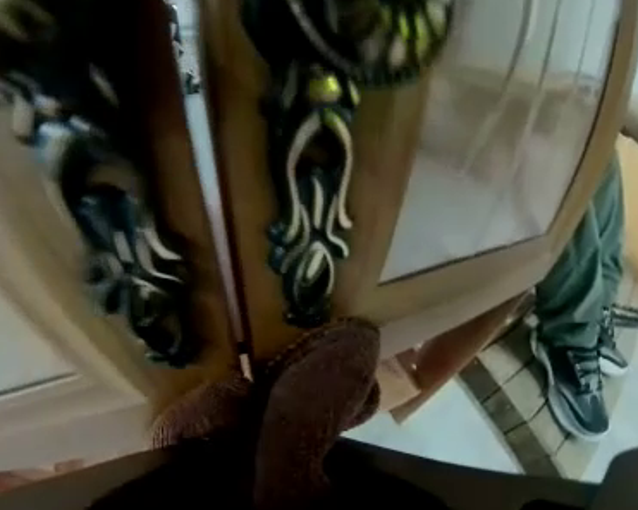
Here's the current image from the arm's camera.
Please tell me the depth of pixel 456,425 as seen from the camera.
It's roughly 460 mm from the lens.
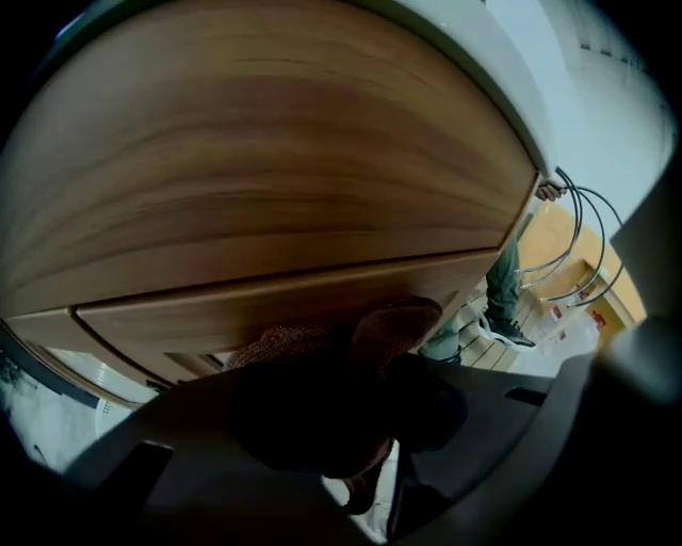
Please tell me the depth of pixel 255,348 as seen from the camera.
It's roughly 84 mm from the lens.
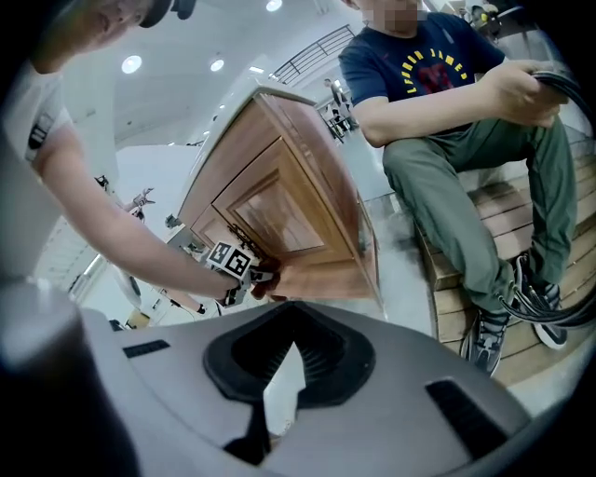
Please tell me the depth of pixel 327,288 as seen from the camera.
It's roughly 567 mm from the lens.
